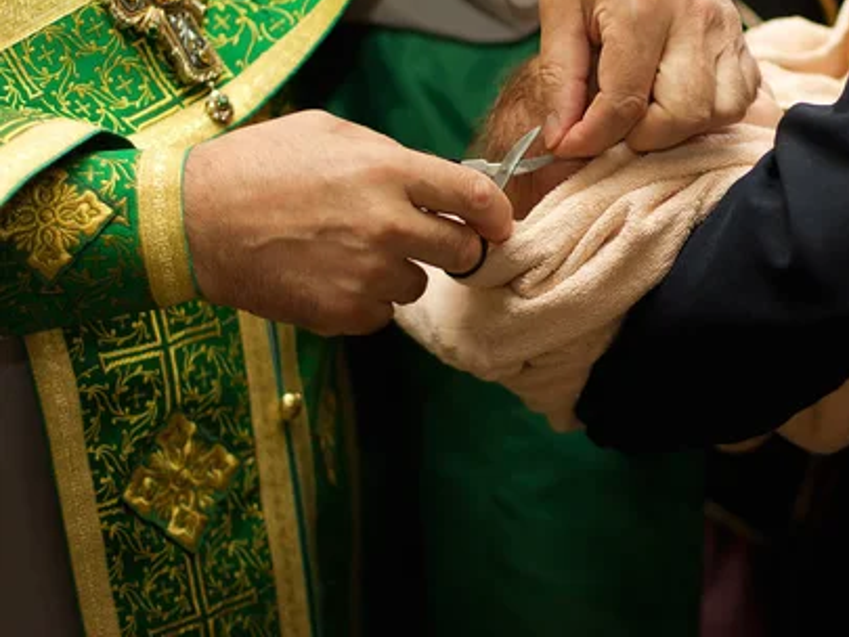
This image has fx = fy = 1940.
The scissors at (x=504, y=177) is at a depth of 81.5 centimetres.
